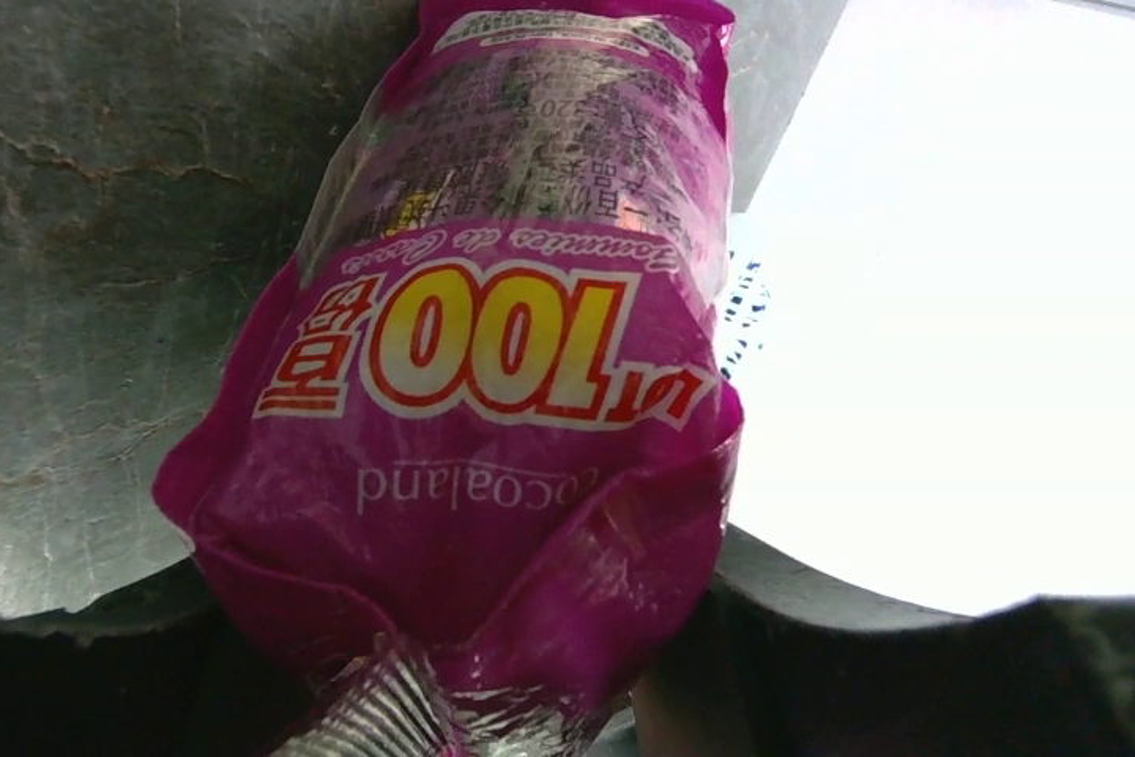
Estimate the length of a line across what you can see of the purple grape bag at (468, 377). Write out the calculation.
Real size ≈ 6.7 cm
Endpoints: (224, 377), (721, 377)
Size in the image = 721 - 224 = 497 px
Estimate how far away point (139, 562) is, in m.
0.150
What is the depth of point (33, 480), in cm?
11.8
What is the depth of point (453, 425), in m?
0.080
